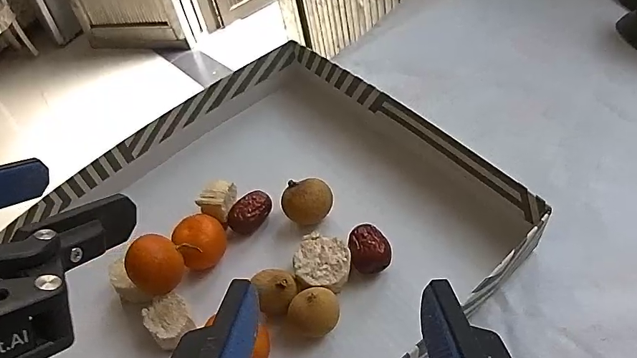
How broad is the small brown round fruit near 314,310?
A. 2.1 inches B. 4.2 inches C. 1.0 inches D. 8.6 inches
C
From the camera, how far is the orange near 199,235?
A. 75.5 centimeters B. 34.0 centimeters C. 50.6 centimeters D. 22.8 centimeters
D
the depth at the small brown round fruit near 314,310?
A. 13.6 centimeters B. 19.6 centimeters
B
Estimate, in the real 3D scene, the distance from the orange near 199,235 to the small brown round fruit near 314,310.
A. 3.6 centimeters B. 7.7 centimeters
B
